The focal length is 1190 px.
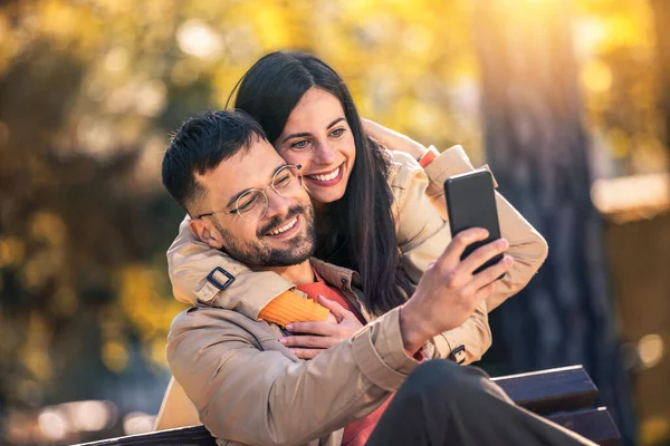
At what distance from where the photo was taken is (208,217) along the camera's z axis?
3629 millimetres

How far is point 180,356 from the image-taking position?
10.9 feet

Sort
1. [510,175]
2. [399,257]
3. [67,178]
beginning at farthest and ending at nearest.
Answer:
[67,178]
[510,175]
[399,257]

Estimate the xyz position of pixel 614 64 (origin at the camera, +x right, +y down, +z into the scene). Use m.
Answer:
(2.72, -1.55, 11.53)

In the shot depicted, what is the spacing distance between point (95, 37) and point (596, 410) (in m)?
8.17

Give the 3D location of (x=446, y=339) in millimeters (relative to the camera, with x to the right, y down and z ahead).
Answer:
(356, 374, 3805)

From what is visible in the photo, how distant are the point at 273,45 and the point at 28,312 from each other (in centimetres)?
415

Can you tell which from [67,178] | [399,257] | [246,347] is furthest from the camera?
[67,178]

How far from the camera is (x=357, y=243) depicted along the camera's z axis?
3.98m

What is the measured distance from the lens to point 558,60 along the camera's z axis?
267 inches

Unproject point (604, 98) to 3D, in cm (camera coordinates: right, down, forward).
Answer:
(268, -124, 1180)

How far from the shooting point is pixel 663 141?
35.5ft

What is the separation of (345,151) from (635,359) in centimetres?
653

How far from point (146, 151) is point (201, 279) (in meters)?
6.09

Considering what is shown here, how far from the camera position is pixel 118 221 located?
9617 millimetres

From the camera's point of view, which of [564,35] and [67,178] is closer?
[564,35]

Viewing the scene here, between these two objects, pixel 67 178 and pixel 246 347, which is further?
pixel 67 178

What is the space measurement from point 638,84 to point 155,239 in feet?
16.4

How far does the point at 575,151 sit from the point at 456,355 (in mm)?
3234

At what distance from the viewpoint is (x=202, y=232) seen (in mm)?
3691

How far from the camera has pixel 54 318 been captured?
9.86 metres

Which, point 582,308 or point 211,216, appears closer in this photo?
point 211,216

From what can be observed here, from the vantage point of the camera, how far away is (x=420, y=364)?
2.91 m
